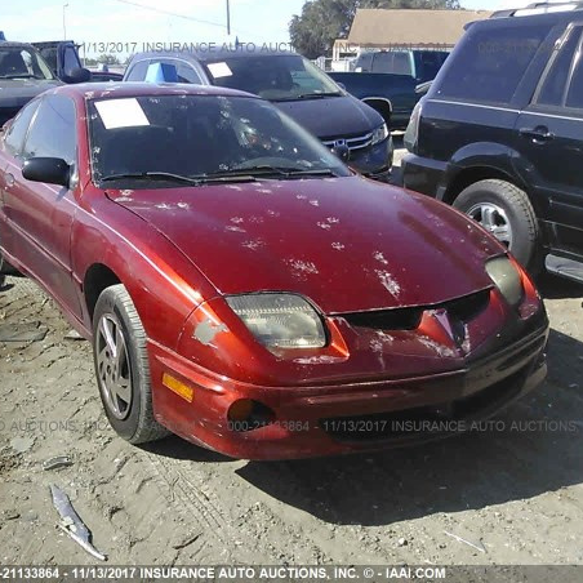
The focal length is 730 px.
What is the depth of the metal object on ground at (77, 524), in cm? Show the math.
Edge pixels: (51, 484), (99, 560)
Physical size ≈ 34.8 cm
Size in pixels = √((99 − 51)² + (560 − 484)²) = 90 px
Depth = focal length × physical size ÷ size in pixels = 730 × 34.8 ÷ 90 = 282.3 cm
